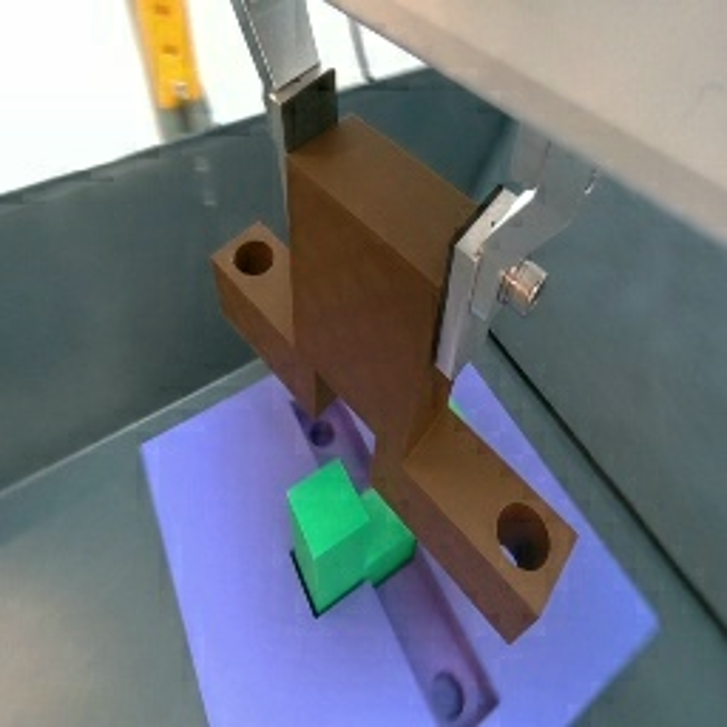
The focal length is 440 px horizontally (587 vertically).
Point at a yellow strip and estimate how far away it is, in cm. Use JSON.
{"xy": [171, 58], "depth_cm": 32.1}
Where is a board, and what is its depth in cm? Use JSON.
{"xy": [228, 558], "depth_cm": 25.5}
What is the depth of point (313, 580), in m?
0.222
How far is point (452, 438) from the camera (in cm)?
17.5
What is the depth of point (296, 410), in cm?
31.9
